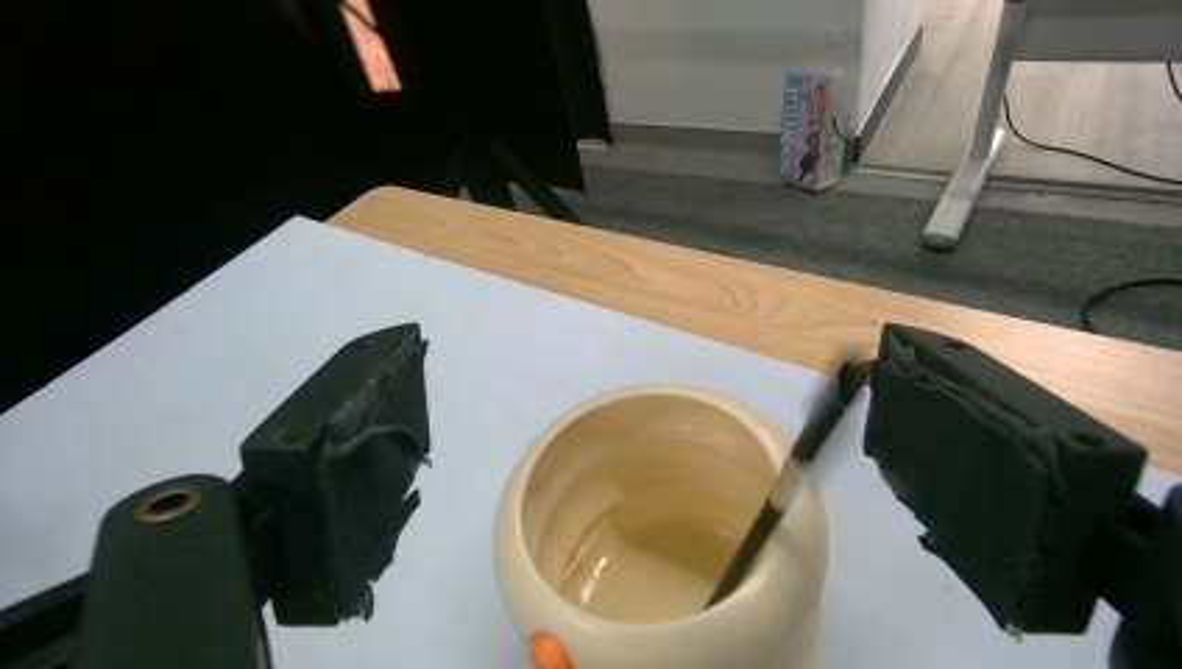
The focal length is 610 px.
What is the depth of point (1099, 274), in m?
1.14
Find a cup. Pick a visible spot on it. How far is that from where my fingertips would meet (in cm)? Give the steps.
Where the fingertips would meet: pixel (637, 369), depth: about 11.2 cm
Cup: pixel (636, 483), depth: about 24.2 cm
Ahead = object depth - fingertip depth = 24.2 - 11.2 = 13.0 cm
Right of the fingertips: about 1.0 cm
Down from the fingertips: about 5.3 cm
Total distance = sqrt(ahead^2 + right^2 + down^2) = sqrt(13.0^2 + 1.0^2 + 5.3^2) = 14.1 cm
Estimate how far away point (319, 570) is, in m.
0.07
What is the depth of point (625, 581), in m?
0.26
